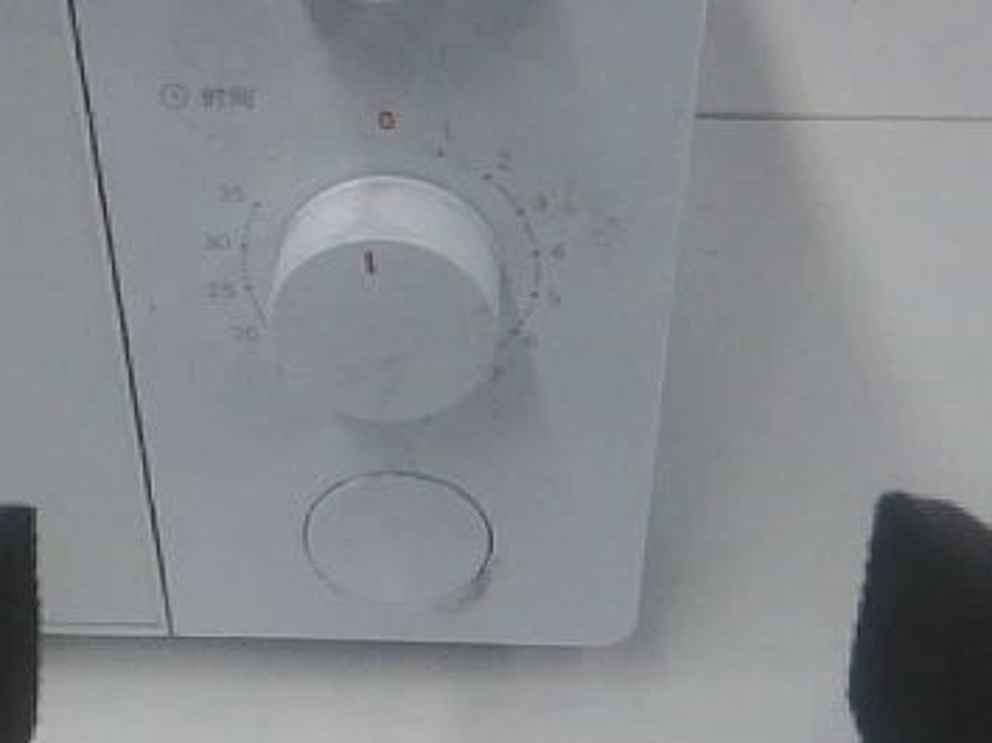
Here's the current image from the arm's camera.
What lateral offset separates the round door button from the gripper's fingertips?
7 mm to the left
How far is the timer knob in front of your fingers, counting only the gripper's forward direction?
approx. 97 mm
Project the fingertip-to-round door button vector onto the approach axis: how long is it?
approx. 124 mm
